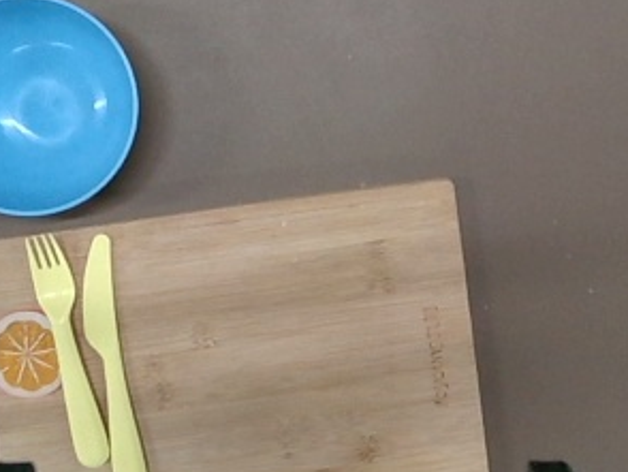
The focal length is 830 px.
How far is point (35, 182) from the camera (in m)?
0.528
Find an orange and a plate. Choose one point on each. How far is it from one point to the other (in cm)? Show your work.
Orange: pixel (22, 359), depth: about 54.1 cm
Plate: pixel (26, 92), depth: about 53.7 cm
Gap in the image plane: about 17.5 cm
Depth gap = 54.1 - 53.7 = 0.4 cm
Total distance = sqrt(gap in the image plane^2 + depth gap^2) = sqrt(17.5^2 + 0.4^2) = 17.5 cm
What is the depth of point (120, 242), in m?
0.544
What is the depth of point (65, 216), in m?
0.555
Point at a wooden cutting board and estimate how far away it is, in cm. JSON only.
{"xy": [297, 329], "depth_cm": 55.2}
